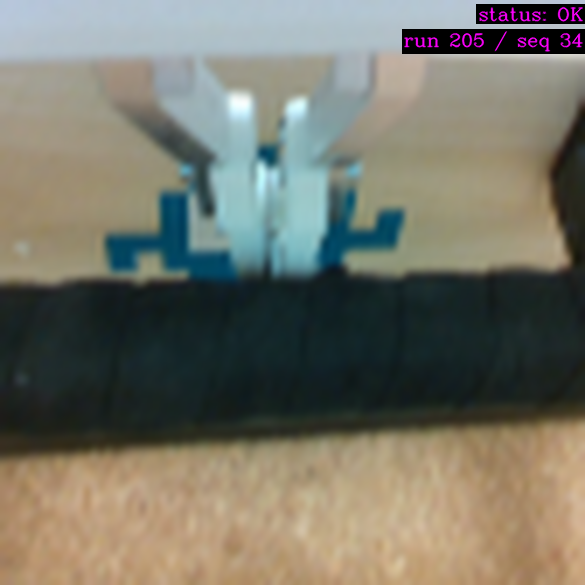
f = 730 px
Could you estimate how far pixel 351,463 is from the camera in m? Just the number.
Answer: 0.299
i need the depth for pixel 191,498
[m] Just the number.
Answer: 0.284
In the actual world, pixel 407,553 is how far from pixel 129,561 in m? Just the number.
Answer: 0.102
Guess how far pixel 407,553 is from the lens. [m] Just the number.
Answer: 0.276
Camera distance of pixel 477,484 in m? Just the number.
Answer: 0.296
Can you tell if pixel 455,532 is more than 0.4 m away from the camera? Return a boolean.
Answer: False
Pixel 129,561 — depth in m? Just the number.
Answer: 0.267
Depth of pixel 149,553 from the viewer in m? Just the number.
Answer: 0.269
